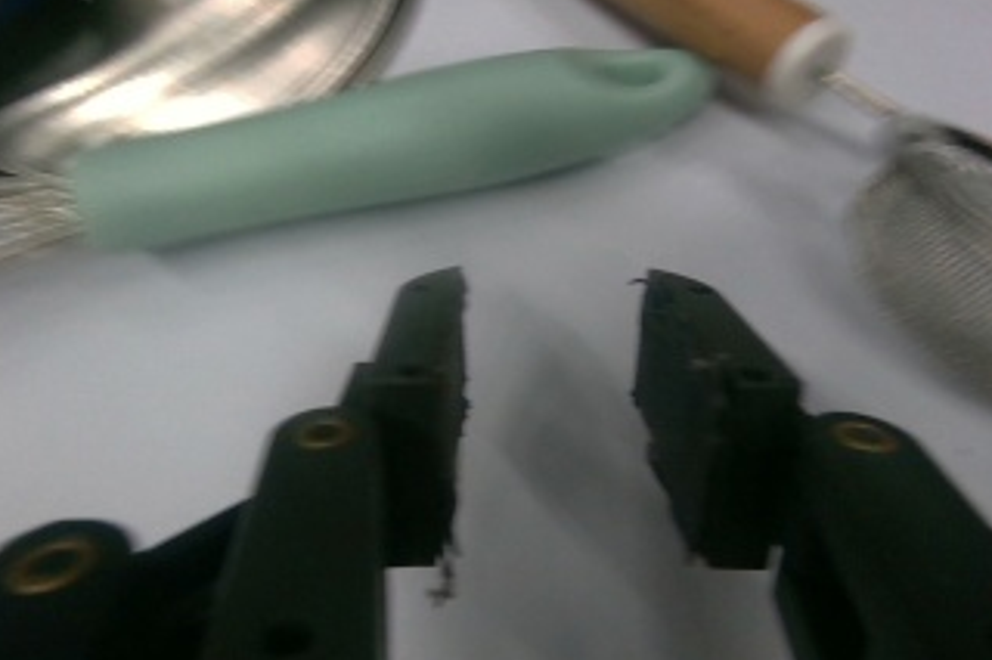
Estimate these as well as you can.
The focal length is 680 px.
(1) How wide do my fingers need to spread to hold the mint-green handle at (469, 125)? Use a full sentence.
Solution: The true width of the mint-green handle at (469, 125) is 0.9 inches.
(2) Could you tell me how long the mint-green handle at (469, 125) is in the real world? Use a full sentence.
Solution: The actual length of the mint-green handle at (469, 125) is close to 5.2 inches.
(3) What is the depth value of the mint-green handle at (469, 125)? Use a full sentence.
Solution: The depth at the mint-green handle at (469, 125) is 5.2 inches.
